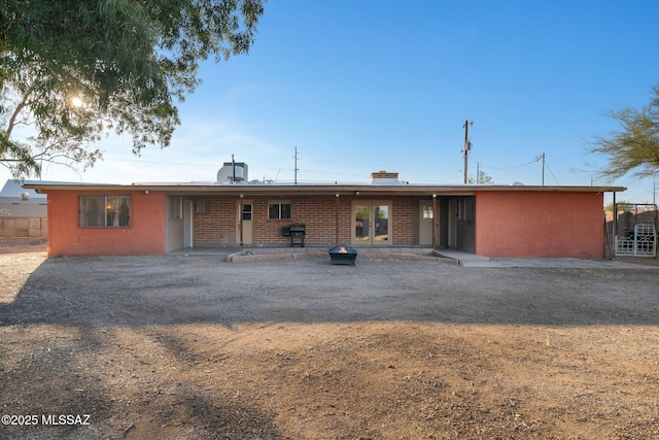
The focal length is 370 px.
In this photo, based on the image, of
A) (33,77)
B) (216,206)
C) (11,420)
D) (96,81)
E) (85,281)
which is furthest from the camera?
(216,206)

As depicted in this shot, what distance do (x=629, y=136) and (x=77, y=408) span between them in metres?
19.1

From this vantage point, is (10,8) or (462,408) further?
(10,8)

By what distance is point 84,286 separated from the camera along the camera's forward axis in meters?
7.83

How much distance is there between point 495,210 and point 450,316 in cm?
934

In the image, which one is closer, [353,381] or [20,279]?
[353,381]

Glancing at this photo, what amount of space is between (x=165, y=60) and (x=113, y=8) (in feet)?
17.8

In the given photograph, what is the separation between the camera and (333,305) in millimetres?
6250

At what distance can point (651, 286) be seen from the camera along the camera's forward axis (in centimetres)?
825

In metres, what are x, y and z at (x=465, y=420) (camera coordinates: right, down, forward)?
(0.99, 1.45, 2.69)

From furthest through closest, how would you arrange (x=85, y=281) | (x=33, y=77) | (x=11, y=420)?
(x=85, y=281), (x=33, y=77), (x=11, y=420)

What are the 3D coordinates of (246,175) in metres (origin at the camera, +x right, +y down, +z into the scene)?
(-4.39, -2.34, 19.69)

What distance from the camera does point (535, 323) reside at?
5309 millimetres

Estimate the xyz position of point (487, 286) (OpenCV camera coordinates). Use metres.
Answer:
(3.43, 1.45, 8.08)

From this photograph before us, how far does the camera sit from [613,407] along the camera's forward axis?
288cm

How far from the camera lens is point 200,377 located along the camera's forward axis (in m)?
3.39

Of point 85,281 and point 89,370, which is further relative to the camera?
point 85,281

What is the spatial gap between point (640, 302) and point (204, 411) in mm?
7659

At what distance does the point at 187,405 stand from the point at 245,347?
50.9 inches

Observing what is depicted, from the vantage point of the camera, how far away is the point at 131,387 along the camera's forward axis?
3.18 metres

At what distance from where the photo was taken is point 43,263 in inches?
471

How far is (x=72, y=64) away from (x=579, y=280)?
1078 centimetres

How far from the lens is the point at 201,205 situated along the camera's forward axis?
665 inches
